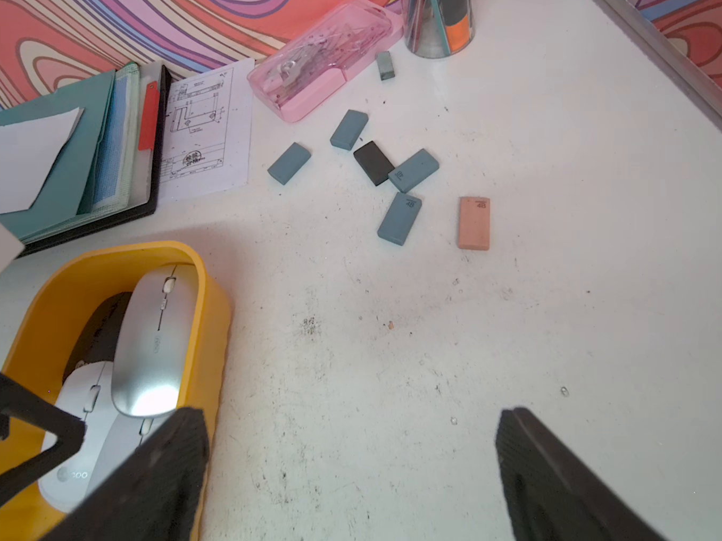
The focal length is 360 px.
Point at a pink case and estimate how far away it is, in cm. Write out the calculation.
Location: (303, 74)
Edge pixels: (265, 103), (384, 8)
Apparent span = sqrt((384 - 265)^2 + (103 - 8)^2) = 152 px
Actual span ≈ 20.0 cm
Distance from the camera = focal length * actual span / apparent span = 360 * 20.0 / 152 = 47.4 cm
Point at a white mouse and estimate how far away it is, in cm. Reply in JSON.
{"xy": [86, 400], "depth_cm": 27.4}
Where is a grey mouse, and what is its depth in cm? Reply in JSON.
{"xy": [154, 338], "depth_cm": 26.8}
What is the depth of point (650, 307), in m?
0.269
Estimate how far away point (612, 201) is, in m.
0.315
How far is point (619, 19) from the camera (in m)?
0.435
